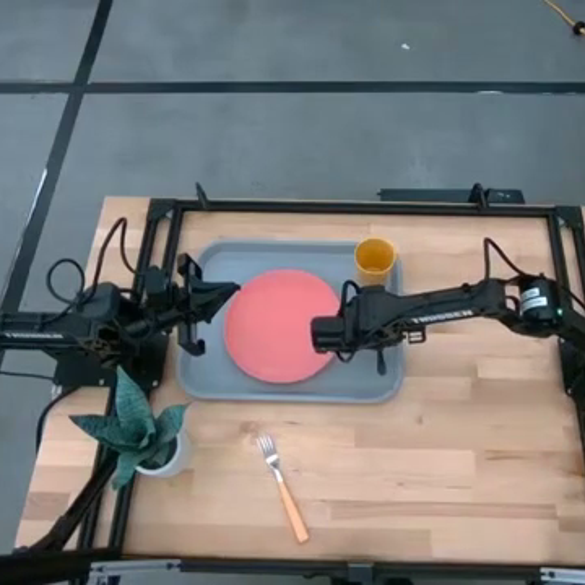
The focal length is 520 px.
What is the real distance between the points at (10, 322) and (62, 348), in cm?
9.7
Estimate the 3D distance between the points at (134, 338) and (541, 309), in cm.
64.2
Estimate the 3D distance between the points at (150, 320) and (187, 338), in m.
0.093
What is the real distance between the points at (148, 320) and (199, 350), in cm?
10.9
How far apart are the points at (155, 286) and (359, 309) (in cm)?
31.3
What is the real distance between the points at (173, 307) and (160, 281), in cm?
5.3
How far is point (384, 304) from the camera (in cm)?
78.8
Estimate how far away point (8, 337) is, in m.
0.852
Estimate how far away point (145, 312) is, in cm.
83.8
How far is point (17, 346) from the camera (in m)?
0.897
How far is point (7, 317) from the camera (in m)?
0.845
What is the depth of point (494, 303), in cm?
72.1
